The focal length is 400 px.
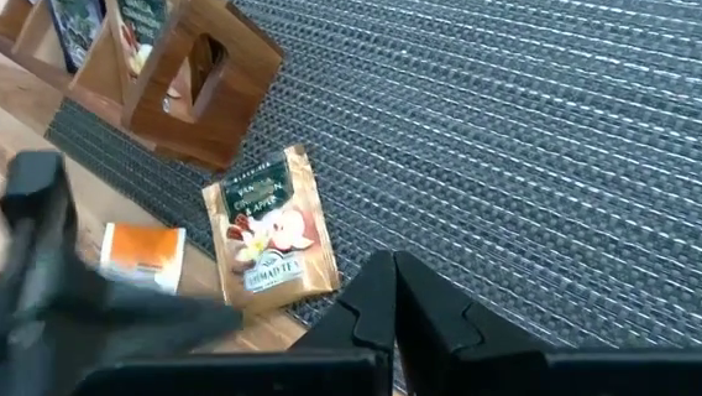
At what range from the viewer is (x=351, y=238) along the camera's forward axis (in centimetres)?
19.0

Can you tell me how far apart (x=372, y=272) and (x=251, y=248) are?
13.0 centimetres

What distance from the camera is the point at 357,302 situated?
0.07 metres

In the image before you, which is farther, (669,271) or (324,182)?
(324,182)

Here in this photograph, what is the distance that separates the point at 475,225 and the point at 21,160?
0.21 m

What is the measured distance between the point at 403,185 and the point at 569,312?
8.3cm

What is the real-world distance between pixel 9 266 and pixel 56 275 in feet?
0.07

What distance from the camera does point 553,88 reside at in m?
0.17

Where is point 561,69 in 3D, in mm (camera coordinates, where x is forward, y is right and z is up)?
(165, 88, 53)

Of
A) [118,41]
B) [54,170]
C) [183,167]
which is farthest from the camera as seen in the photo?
[183,167]

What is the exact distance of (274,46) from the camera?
219 millimetres

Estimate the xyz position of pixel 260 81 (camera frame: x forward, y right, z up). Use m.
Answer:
(0.221, -0.050, 0.064)

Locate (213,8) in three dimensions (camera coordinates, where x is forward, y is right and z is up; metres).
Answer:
(0.181, -0.062, 0.085)

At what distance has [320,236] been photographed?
19.4 centimetres

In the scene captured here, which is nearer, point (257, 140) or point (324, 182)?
point (324, 182)

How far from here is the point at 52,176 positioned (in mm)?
185

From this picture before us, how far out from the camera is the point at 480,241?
0.17 metres

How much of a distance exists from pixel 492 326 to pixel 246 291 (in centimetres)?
16.1

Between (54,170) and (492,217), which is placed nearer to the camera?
(492,217)

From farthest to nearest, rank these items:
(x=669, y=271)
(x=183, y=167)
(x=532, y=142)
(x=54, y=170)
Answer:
(x=183, y=167) → (x=54, y=170) → (x=532, y=142) → (x=669, y=271)

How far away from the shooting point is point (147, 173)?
25.6 cm

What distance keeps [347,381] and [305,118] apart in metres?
0.19

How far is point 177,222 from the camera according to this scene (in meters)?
0.24
